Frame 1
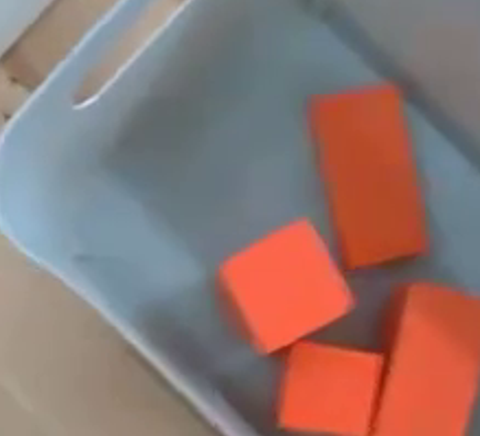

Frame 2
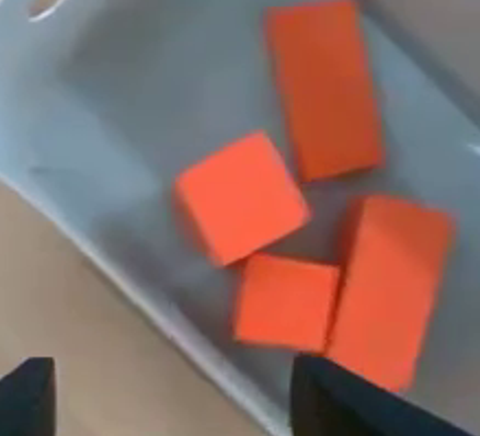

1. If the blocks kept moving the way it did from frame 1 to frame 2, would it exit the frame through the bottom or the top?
the top
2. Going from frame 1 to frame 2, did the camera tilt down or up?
down
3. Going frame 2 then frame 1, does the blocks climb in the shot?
no
